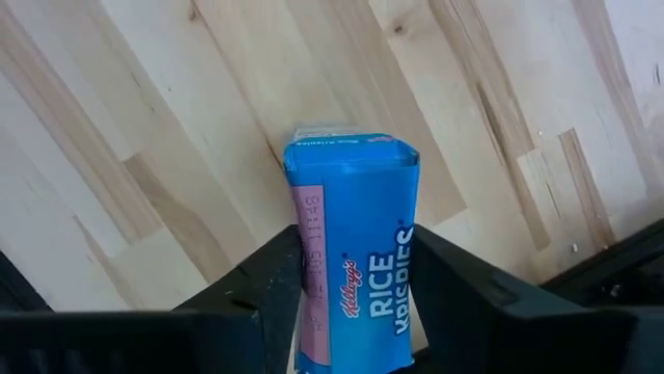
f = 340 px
### which of pixel 135,84 and the pink side panel at 309,259 does the camera see from farther away
1. pixel 135,84
2. the pink side panel at 309,259
1

### From where this photo was taken, how far away is pixel 647,135?
1. 8.5 cm
2. 22.2 cm
3. 13.8 cm
4. 5.3 cm
2

### How much distance separates the camera from pixel 233,211?
1. 10.6 cm
2. 21.5 cm
2

### Please tell me the depth of pixel 657,55 as seen from the camera.
1. 21.2 cm
2. 11.0 cm
1

### Find the depth of pixel 273,25.
1. 11.2 cm
2. 33.7 cm
3. 58.5 cm
4. 19.4 cm
4

### Judging by depth only, is pixel 323,213 nearer to the viewer than pixel 573,72?
1. No
2. Yes
2

